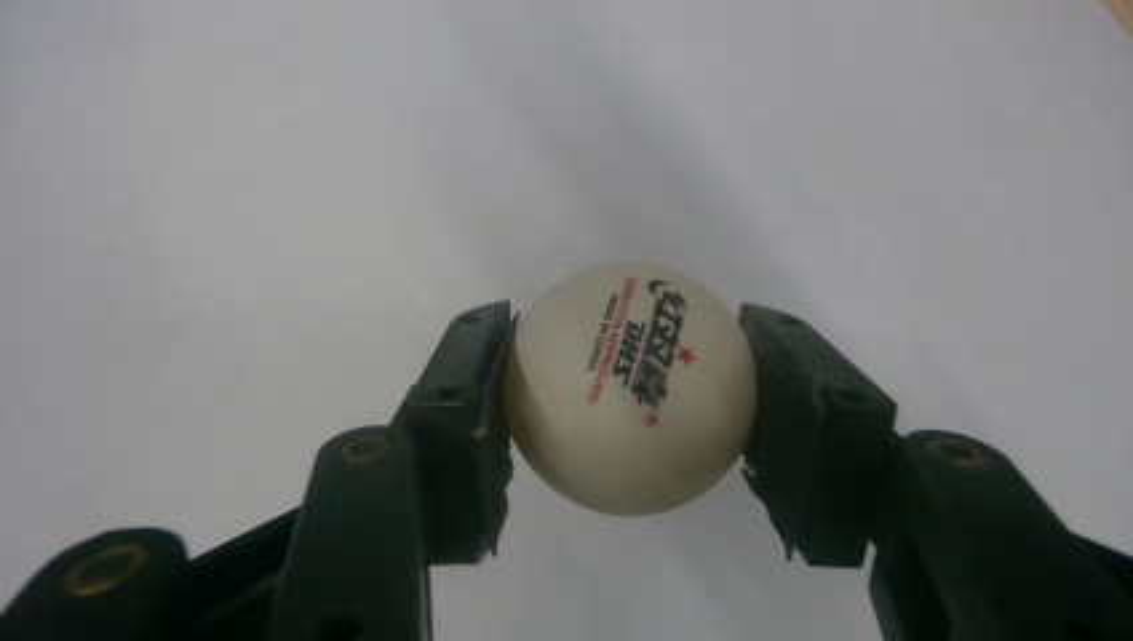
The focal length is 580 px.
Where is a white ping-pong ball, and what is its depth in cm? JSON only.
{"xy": [629, 401], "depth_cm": 7.8}
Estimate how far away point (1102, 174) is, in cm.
24.7
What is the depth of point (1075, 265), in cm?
24.0
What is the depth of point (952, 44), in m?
0.25
